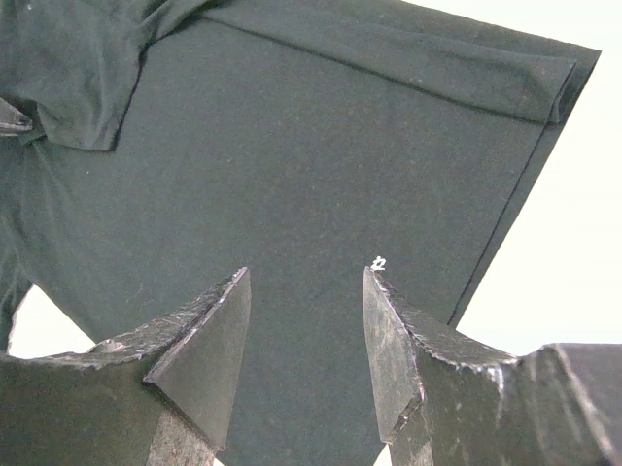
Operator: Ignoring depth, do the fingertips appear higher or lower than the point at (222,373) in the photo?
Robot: higher
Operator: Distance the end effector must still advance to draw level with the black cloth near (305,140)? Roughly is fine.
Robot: about 8 inches
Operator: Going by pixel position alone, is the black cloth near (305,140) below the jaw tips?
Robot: no
